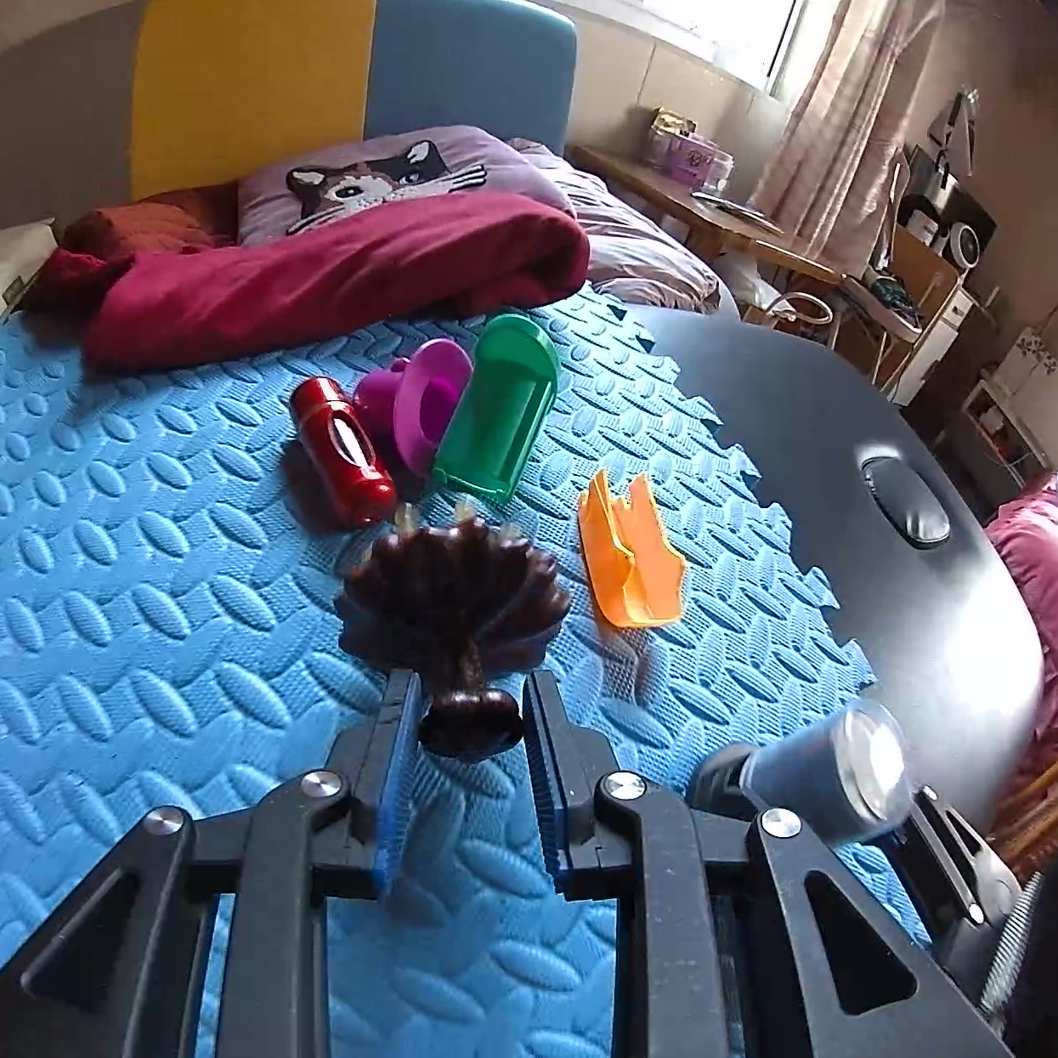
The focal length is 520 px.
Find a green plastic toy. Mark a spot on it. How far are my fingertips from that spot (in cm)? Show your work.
Where the fingertips would meet: at (466, 683), depth ~ 13.1 cm
Green plastic toy: at (512, 388), depth ~ 20.2 cm
Forward = object depth - fingertip depth = 20.2 - 13.1 = 7.1 cm
Right of the fingertips ~ 1.8 cm
Down from the fingertips ~ -9.8 cm
Straight-line distance = sqrt(forward**2 + right**2 + down**2) = sqrt(7.1**2 + 1.8**2 + (-9.8)**2) = 12.2 cm
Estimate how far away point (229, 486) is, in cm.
19.9
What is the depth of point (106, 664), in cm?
14.5
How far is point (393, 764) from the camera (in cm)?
8.5
